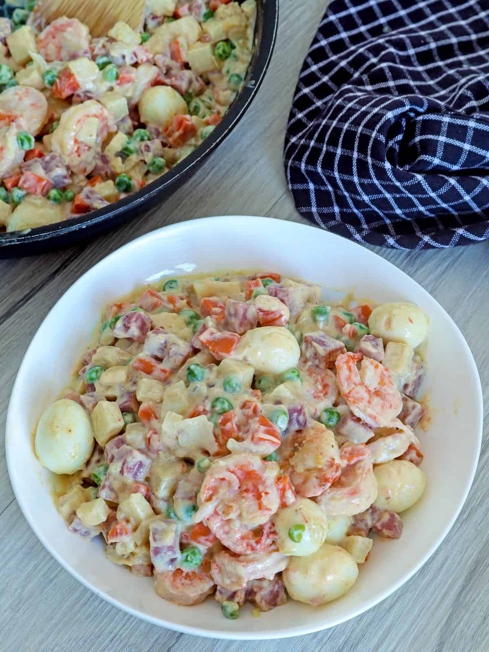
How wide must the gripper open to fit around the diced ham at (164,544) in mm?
12 mm
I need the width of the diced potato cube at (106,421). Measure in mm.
14 mm
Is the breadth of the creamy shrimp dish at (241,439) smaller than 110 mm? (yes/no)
no
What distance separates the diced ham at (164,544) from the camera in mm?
430 mm
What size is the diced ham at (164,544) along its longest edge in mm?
21 mm
